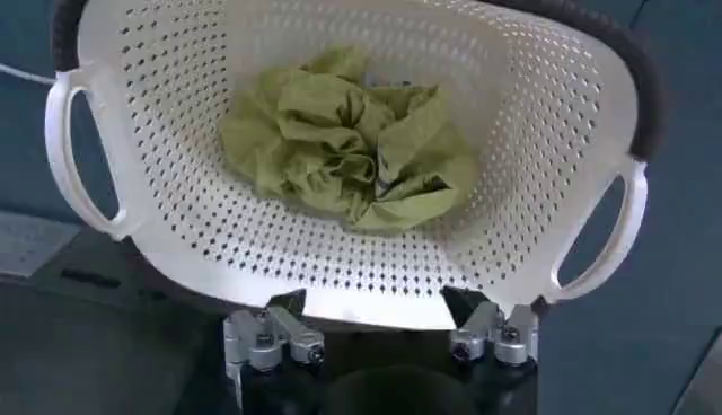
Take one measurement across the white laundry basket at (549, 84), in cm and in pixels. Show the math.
Actual size ≈ 41.8 cm
Edge pixels: (50, 164), (644, 164)
Size in the image = 644 - 50 = 594 px
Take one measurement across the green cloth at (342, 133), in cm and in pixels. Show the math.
Actual size ≈ 33.0 cm
Edge pixels: (237, 96), (475, 180)
Size in the image = √((475 - 237)² + (180 - 96)²) = 252 px
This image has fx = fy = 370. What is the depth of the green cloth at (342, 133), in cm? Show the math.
Depth = focal length × actual size / size in the image = 370 × 33.0 / 252 = 48.5 cm
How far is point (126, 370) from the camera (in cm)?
53.3
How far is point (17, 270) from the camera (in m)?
0.584
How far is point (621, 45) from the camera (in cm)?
24.6
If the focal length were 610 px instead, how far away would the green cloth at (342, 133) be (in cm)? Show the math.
Depth = focal length × actual size / size in the image = 610 × 33.0 / 252 = 79.9 cm
